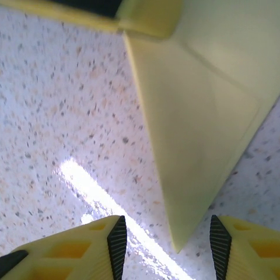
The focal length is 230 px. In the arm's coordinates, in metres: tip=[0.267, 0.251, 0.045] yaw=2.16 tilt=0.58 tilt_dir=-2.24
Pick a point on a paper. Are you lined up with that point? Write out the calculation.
Paper: pixel (205, 117)
Going straight down, the gripper lands at: (181, 209)
Gap right in the picture ~ 0.014 m
Gap up in the picture ~ 0.052 m
Picture right, in the arm's axes = (cos(yaw), sin(yaw)) = (cos(2.16), sin(2.16)) = (-0.556, 0.831)
Picture up, in the arm's axes = (-sin(yaw), cos(yaw)) = (-0.831, -0.556)
Move = gap right * picture right + gap up * picture up = 0.014 * (-0.556, 0.831) + 0.052 * (-0.831, -0.556) = (-0.051, -0.017) m
Goal = tip + move = (0.267, 0.251) + (-0.051, -0.017) = (0.216, 0.234) m
Distance to move = sqrt((-0.051)**2 + (-0.017)**2) = 0.054 m
Lined up (within 0.02 m)? 0.054 >= 0.02, so no
